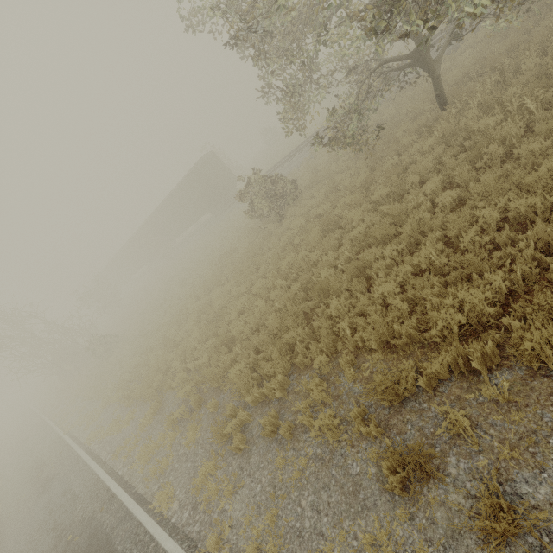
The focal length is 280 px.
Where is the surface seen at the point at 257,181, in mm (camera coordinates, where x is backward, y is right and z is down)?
(-13992, -984, -4832)

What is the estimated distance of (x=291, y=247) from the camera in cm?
1080

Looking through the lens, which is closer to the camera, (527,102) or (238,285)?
(527,102)

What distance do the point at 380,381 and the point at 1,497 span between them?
22314 millimetres

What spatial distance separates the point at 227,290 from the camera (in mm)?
12398

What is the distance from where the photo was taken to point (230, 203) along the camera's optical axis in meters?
27.7

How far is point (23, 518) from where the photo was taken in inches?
426

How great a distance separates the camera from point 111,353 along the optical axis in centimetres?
2112

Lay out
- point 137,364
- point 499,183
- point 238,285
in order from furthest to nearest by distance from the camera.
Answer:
1. point 137,364
2. point 238,285
3. point 499,183

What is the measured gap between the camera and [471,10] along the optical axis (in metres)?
4.76

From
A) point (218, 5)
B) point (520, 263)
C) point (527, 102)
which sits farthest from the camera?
point (527, 102)

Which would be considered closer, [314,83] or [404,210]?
[404,210]

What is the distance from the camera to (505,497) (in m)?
2.88

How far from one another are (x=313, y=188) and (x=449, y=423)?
12076mm

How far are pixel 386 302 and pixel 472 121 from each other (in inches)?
241

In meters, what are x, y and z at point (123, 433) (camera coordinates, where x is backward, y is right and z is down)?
(-10.38, -5.73, 5.89)

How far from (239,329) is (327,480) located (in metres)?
5.49

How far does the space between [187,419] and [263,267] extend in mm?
5985

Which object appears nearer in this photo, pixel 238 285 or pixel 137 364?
pixel 238 285

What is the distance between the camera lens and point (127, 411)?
11586 mm

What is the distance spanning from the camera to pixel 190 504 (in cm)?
576

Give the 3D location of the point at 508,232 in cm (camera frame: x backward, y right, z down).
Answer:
(-479, 402, -76)
